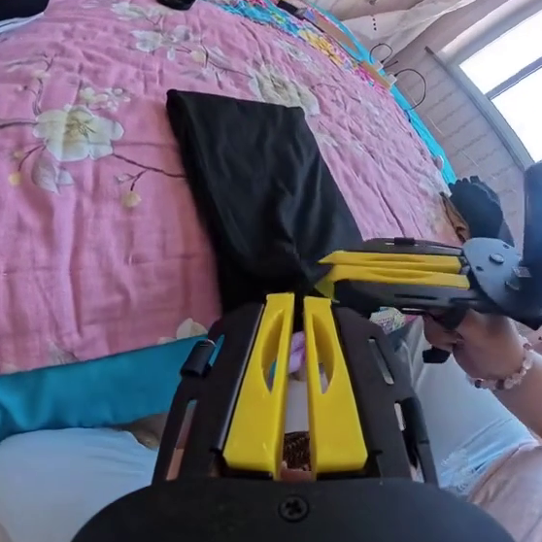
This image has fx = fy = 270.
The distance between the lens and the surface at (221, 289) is 27 centimeters.
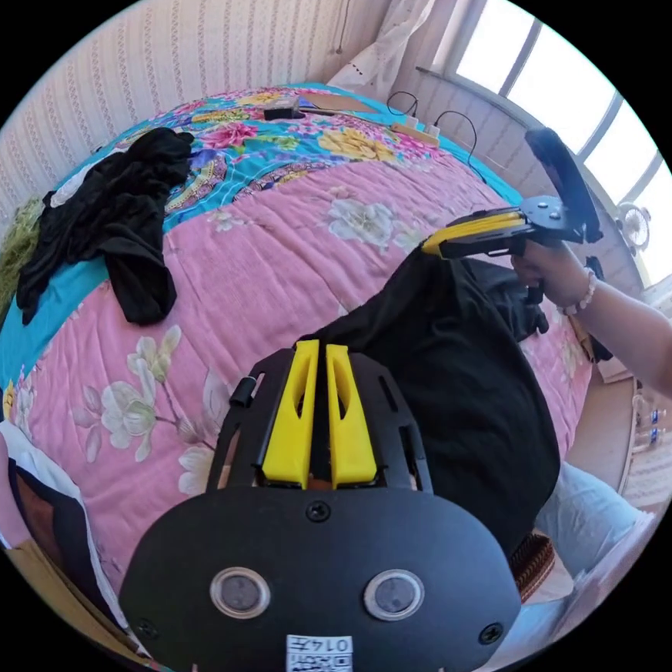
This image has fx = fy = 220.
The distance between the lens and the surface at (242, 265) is 27 centimeters.
